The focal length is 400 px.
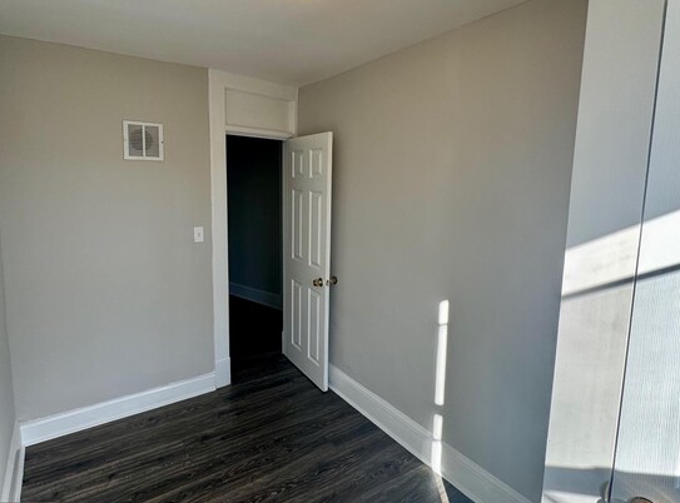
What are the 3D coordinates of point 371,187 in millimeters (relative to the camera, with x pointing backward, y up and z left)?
(-2599, 433, -212)

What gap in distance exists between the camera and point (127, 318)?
9.11 feet

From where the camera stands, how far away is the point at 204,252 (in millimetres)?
3006

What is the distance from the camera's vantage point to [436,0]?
166 cm

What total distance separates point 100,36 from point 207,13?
79 centimetres

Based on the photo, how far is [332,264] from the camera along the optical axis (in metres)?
3.06

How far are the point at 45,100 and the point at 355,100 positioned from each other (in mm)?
1834

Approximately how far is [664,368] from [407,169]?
1.72 m

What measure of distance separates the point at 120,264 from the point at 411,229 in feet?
6.31

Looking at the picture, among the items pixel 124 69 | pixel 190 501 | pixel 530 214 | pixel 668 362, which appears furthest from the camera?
pixel 124 69

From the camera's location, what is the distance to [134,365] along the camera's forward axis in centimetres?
285

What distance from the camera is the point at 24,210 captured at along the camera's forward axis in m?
2.37

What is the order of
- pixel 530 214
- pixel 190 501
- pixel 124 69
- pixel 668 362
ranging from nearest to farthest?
1. pixel 668 362
2. pixel 530 214
3. pixel 190 501
4. pixel 124 69

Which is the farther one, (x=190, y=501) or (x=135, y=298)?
(x=135, y=298)

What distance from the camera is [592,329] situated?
886 millimetres

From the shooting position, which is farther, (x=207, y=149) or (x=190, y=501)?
(x=207, y=149)

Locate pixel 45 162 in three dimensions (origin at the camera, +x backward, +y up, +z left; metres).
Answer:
(-2.39, 0.53, 1.72)

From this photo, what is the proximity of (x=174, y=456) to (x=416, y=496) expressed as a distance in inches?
55.9

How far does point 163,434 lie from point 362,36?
2.70m

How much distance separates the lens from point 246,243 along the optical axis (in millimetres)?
5562

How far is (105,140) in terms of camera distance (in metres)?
2.54

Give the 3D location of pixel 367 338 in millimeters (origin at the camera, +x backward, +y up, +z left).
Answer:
(-2781, -603, -199)
